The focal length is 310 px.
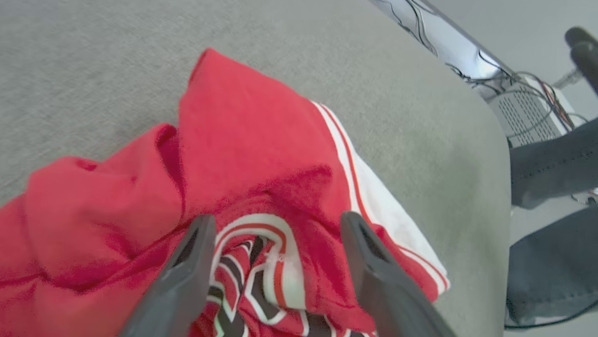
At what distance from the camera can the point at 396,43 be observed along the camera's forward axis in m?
0.370

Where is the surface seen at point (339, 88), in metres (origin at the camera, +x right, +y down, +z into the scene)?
(0.036, -0.071, 0.282)

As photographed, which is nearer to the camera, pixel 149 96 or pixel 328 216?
pixel 328 216

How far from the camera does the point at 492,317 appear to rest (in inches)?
9.59

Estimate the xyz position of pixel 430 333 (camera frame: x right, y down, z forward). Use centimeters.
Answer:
(2.7, 3.4, 6.5)

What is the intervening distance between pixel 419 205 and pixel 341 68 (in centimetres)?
14.1

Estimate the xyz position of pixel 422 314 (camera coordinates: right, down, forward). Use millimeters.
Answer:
(27, 32, 69)

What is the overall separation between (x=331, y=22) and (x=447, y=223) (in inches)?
8.95

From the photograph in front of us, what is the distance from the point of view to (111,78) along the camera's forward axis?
0.633 ft

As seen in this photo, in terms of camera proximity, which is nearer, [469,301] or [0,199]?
[0,199]

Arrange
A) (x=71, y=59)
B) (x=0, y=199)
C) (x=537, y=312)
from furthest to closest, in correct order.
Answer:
(x=537, y=312)
(x=71, y=59)
(x=0, y=199)

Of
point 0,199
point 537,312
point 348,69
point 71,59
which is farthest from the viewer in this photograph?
point 537,312

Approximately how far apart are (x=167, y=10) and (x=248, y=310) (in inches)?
9.12

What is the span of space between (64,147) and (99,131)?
20mm

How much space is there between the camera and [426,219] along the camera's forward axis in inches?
9.84

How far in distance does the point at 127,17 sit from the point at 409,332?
0.866 feet

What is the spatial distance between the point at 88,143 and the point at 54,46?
0.265ft

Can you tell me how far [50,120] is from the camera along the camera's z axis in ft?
0.542

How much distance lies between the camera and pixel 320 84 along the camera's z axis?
27.2 centimetres

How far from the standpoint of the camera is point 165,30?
0.232 meters

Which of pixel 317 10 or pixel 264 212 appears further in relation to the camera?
pixel 317 10

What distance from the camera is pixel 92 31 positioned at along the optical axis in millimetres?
207

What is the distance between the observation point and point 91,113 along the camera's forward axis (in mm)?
176
